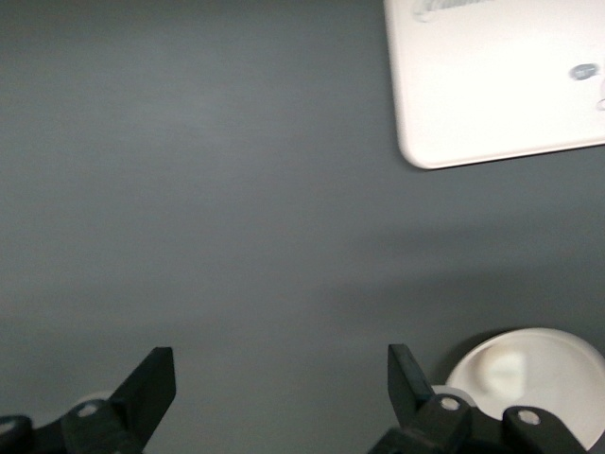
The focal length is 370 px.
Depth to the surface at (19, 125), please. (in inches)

The depth is 17.5 inches.

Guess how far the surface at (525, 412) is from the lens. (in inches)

I'd say 3.9 inches.

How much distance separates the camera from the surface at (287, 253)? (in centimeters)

The depth is 45.1 centimeters.

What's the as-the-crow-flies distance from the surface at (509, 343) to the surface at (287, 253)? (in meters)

I'd say 0.292 meters.

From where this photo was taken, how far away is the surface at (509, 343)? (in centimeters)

Maybe 44.4 centimeters.

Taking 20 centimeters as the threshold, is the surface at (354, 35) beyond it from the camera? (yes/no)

Yes

